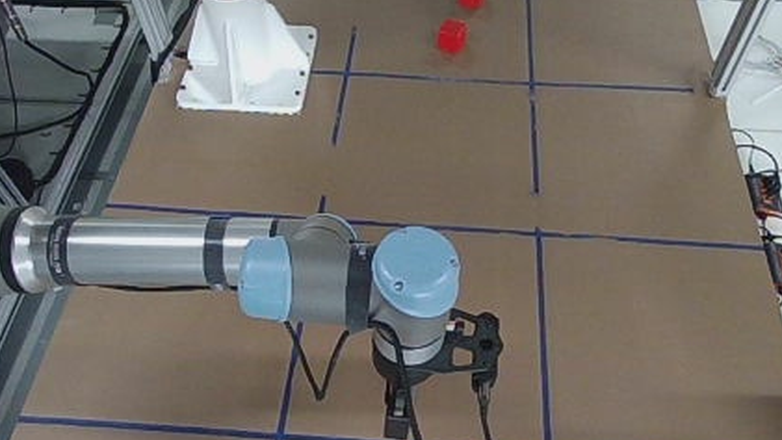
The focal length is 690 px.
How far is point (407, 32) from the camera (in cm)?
156.5
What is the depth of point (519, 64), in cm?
150.4
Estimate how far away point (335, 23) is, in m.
1.588
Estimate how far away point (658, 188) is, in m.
1.307
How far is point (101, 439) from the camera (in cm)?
102.3
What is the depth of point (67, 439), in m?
1.024
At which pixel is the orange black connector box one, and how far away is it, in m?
(764, 186), 1.385 m
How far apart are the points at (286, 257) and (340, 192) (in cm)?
70.6
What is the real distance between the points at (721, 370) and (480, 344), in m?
0.568
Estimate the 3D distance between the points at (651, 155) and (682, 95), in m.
0.198
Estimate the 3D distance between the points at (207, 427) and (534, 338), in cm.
52.9
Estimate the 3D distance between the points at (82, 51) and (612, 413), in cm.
243.0
